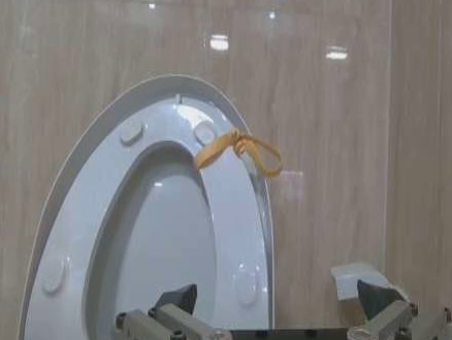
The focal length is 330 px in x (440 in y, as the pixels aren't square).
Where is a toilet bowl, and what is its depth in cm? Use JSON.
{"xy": [137, 224], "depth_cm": 58.1}
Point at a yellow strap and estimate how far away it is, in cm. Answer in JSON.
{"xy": [244, 144], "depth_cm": 54.9}
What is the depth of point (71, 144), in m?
0.716
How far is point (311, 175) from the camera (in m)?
0.682
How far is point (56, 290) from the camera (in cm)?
49.8
